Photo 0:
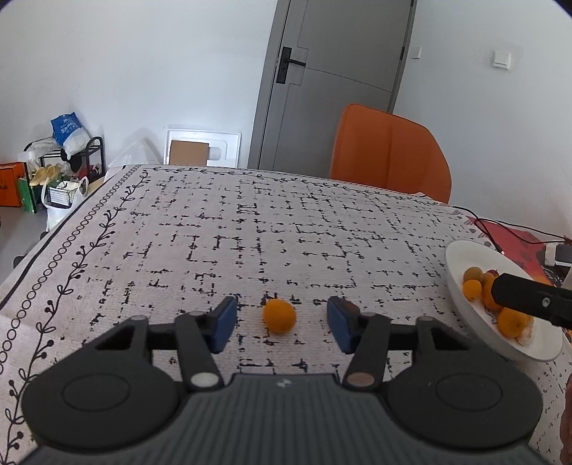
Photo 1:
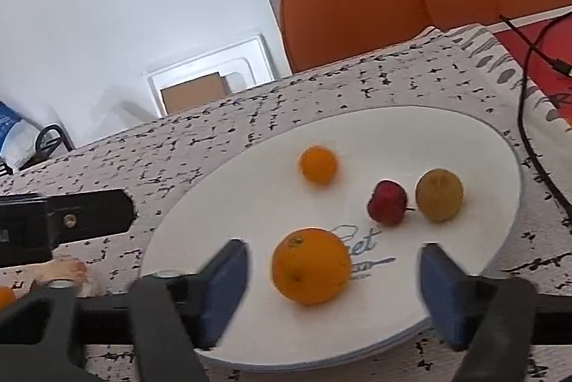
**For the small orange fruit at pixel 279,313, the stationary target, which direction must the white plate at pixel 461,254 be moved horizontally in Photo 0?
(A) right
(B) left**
(B)

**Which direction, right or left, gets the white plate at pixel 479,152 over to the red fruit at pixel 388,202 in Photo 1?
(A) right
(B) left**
(B)

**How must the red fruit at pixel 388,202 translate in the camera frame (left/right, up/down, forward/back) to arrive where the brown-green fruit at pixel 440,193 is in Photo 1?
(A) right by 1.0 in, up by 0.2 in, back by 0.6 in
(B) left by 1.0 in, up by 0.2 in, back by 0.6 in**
(A)

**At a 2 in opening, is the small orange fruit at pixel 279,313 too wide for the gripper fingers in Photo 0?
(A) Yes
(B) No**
(B)

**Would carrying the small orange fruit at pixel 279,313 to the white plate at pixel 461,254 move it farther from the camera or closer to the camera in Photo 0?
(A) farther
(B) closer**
(A)

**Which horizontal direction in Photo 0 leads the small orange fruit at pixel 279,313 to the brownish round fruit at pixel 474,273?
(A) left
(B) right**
(B)

